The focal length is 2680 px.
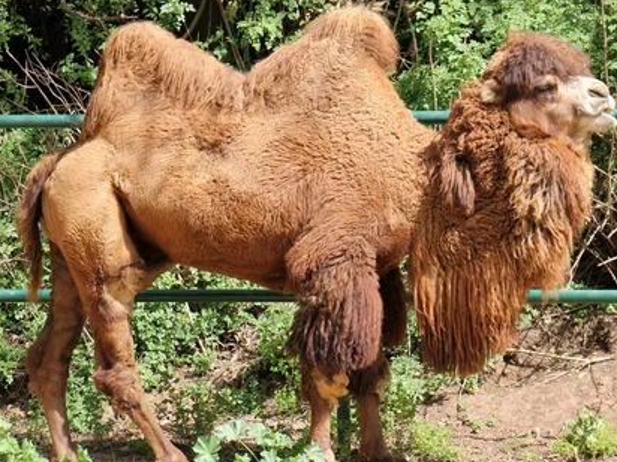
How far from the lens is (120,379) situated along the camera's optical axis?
38.1 ft

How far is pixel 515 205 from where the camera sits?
10.5 meters

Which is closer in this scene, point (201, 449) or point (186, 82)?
point (201, 449)

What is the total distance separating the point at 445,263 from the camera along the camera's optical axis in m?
10.9

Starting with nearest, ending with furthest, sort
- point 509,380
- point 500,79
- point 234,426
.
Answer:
1. point 234,426
2. point 500,79
3. point 509,380

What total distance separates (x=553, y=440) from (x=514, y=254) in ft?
11.2

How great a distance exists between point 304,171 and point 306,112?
0.34 m

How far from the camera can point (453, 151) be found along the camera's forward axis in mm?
10790

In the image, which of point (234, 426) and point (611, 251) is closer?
point (234, 426)

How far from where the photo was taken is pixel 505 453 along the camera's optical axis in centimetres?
1331

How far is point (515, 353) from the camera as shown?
16.3m

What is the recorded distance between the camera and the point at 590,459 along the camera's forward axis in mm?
12742

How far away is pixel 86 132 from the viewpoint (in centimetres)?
1193

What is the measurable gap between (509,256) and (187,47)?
2008 millimetres

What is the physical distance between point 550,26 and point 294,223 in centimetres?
657

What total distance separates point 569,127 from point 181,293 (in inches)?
96.3

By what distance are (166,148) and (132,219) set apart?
1.42 feet

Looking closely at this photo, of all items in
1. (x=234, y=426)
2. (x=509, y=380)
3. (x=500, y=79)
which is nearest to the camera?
(x=234, y=426)

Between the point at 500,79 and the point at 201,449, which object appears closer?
the point at 201,449

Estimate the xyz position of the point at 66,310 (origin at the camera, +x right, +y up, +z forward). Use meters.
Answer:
(-1.09, -0.36, 12.15)

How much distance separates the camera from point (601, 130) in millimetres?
10697

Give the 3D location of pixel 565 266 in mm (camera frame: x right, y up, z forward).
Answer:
(1035, -145, 10811)

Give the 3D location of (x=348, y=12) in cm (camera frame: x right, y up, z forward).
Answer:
(17, 95, 1160)
